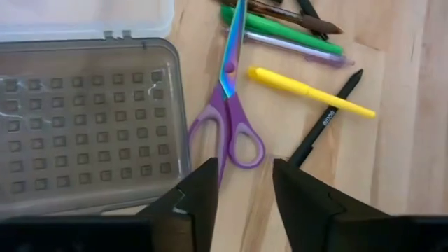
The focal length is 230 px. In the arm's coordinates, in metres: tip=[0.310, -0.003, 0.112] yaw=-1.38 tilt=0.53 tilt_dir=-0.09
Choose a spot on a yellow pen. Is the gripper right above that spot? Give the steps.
Yellow pen: at (308, 92)
Where the gripper would land: (218, 166)
Gap right in the image: about 0.087 m
Gap up in the image: about 0.072 m
Image right, in the arm's axes = (cos(yaw), sin(yaw)) = (cos(-1.38), sin(-1.38)) = (0.190, -0.982)
Image up, in the arm's axes = (-sin(yaw), cos(yaw)) = (0.982, 0.190)
Move = gap right * image right + gap up * image up = 0.087 * (0.190, -0.982) + 0.072 * (0.982, 0.190) = (0.087, -0.072) m
Target = tip + move = (0.310, -0.003) + (0.087, -0.072) = (0.397, -0.075) m
Length of the move = sqrt(0.087^2 + (-0.072)^2) = 0.113 m
Lined up (within 0.02 m)? 0.113 >= 0.02, so no
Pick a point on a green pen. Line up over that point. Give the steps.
Green pen: at (280, 29)
Where the gripper would land: (218, 166)
Gap right in the image: about 0.060 m
Gap up in the image: about 0.136 m
Image right, in the arm's axes = (cos(yaw), sin(yaw)) = (cos(-1.38), sin(-1.38)) = (0.190, -0.982)
Image up, in the arm's axes = (-sin(yaw), cos(yaw)) = (0.982, 0.190)
Move = gap right * image right + gap up * image up = 0.060 * (0.190, -0.982) + 0.136 * (0.982, 0.190) = (0.145, -0.033) m
Target = tip + move = (0.310, -0.003) + (0.145, -0.033) = (0.455, -0.036) m
Length of the move = sqrt(0.145^2 + (-0.033)^2) = 0.149 m
Lined up before moving (within 0.02 m)? 0.149 >= 0.02, so no
